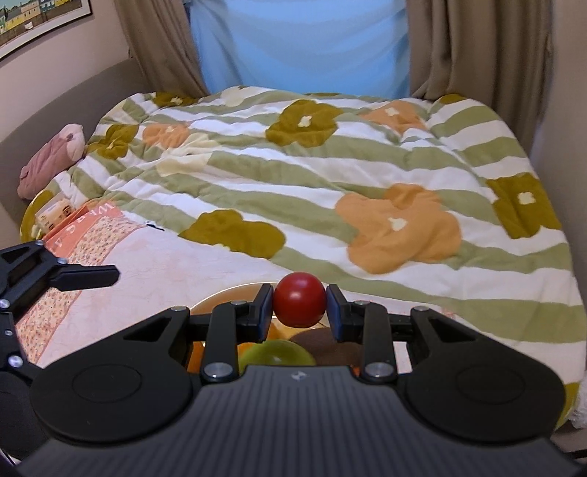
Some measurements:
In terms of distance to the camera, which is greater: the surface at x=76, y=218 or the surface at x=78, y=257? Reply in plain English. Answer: Comparing how far the surface at x=76, y=218 and the surface at x=78, y=257 are from the camera, the farther is the surface at x=76, y=218.
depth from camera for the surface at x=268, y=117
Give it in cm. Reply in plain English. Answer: The range from the camera to the surface at x=268, y=117 is 91.7 cm.
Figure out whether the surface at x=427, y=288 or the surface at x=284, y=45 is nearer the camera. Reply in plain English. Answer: Of the surface at x=284, y=45 and the surface at x=427, y=288, the camera is closer to the surface at x=427, y=288.
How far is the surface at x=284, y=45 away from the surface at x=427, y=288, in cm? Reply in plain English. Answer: A straight line from the surface at x=284, y=45 to the surface at x=427, y=288 would be 127.2 cm long.
